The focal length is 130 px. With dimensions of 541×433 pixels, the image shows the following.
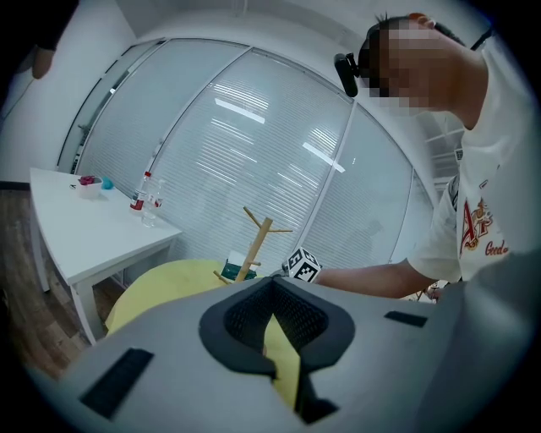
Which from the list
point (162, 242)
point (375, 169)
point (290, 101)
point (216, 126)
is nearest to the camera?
point (162, 242)

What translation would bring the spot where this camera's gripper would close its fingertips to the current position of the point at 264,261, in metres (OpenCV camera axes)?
(-0.047, 0.239, 0.678)

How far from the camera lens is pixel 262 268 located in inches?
31.00

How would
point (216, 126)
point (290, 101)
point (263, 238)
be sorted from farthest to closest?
1. point (290, 101)
2. point (216, 126)
3. point (263, 238)

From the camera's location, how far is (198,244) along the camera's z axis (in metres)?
0.72

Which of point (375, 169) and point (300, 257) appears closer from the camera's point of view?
point (300, 257)

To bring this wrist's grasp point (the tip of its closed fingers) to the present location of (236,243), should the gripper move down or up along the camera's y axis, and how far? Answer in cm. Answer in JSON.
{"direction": "down", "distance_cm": 11.8}

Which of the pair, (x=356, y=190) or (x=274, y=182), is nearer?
(x=274, y=182)

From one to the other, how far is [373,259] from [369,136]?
3.657ft

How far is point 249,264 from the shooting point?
0.31m

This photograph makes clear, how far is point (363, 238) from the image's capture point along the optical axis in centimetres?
90.1

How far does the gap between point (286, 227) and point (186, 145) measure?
822 mm

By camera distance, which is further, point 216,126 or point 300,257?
point 216,126

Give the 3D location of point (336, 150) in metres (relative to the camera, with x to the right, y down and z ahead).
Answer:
(0.484, -0.487, 0.819)

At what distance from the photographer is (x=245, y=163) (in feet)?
2.39

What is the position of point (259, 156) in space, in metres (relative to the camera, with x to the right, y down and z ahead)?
(-0.063, -0.364, 0.739)

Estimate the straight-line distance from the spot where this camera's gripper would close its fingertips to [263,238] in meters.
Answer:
0.22

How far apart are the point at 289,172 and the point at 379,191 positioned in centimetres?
84.1

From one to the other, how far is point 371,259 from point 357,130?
1135 mm

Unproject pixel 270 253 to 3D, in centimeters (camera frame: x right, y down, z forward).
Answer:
(-0.1, 23.7, 79.1)

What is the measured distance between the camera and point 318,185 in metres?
0.81

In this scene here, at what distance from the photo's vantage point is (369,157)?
2.866ft

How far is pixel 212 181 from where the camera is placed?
70.4 centimetres

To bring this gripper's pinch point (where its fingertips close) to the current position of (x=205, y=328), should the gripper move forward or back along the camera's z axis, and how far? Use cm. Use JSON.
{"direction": "back", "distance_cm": 6.1}

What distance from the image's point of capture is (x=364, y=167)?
86.8 centimetres

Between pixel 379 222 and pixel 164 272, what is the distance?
1474 mm

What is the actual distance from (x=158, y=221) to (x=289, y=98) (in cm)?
117.9
